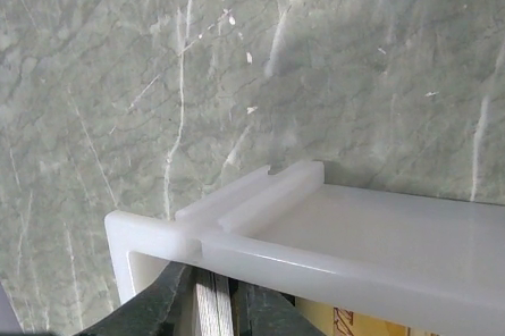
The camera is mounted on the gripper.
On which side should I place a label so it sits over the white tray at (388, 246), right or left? right
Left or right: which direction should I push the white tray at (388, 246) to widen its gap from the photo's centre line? right
